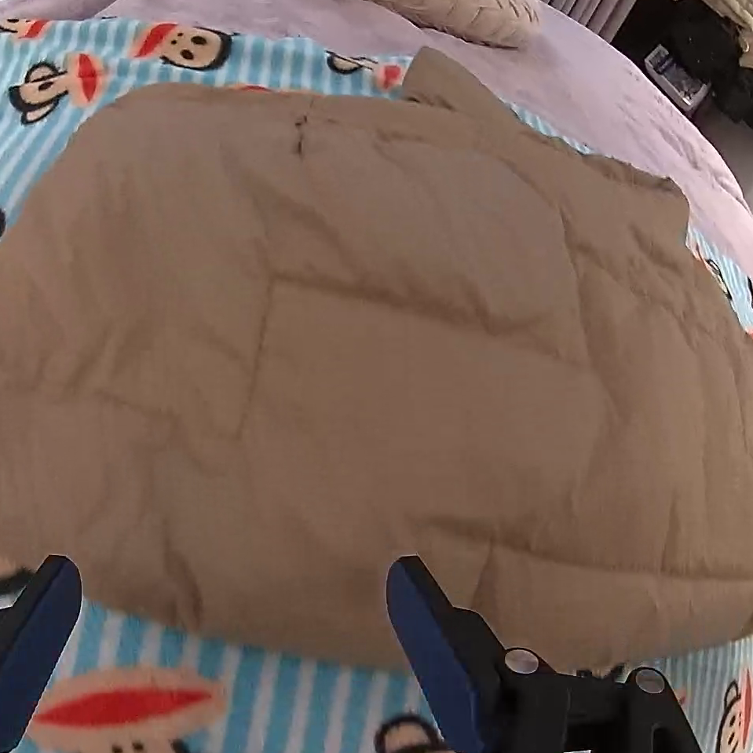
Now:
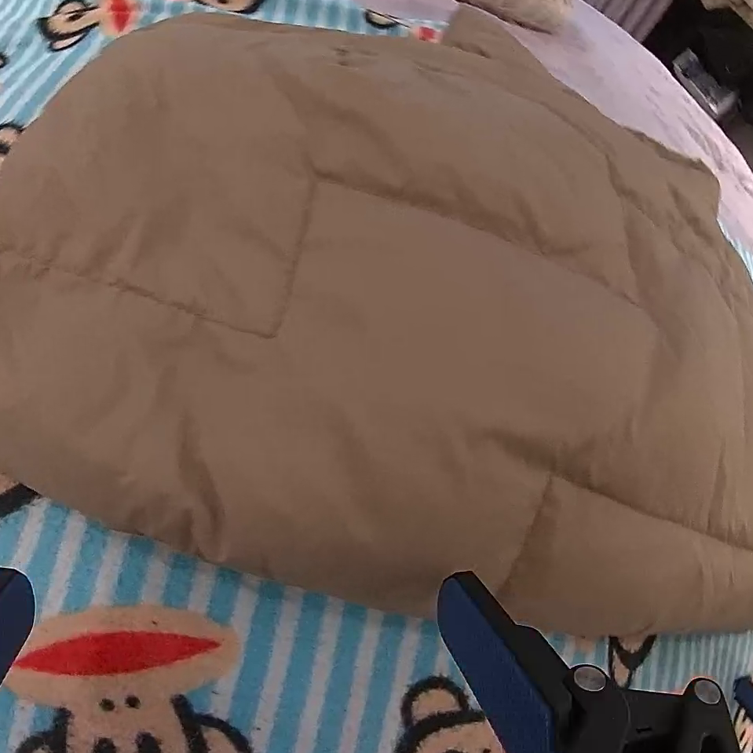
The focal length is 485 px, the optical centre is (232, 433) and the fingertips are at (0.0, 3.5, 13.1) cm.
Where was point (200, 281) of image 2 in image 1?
[172, 391]
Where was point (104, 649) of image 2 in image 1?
[112, 704]
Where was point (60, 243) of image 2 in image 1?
[46, 358]
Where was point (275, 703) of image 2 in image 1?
[262, 743]
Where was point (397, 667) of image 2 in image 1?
[369, 707]
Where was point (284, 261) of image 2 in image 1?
[246, 367]
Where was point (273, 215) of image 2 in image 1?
[235, 322]
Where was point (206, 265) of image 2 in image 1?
[177, 375]
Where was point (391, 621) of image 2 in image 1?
[361, 670]
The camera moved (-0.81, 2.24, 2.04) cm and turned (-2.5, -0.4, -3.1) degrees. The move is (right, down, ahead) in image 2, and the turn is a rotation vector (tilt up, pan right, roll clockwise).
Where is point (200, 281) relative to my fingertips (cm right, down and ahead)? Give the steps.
In image 1: (172, 391)
Lens distortion: small
With the camera's turn undone = (172, 391) rotated by (2.5, 0.4, 3.1) degrees = (178, 367)
Parallax in y = 367 - 281 = 86 px
Pixels from centre = 367 - 433 = -66 px
Depth = (focal length × move down - pixels from centre × move ahead) / parallax = (485 × 2.24 - (-66) × 2.04) / 86 = (1086.4 - (-134.64)) / 86 = 1221.04 / 86 = 14.2 cm
Right of the camera ≈ -1.0 cm
Down from the camera ≈ -4.6 cm
From the fingertips = (right, down, depth) - fingertips = (-1.0, -4.6, 14.2) - (0.0, 3.5, 13.1) = (-1.0, -8.1, 1.1) cm
If I closed now, would that point be between the fingertips? no
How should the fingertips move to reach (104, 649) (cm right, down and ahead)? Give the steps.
In image 1: (112, 704)
Lens distortion: too large to triangulate
Estimated depth ≈ 13.9 cm
Right of the camera ≈ -4.0 cm
Down from the camera ≈ 6.9 cm
From the fingertips = (right, down, depth) - fingertips = (-4.0, 6.9, 13.9) - (0.0, 3.5, 13.1) = (-4.0, 3.4, 0.8) cm
If I closed now, would that point be between the fingertips? no
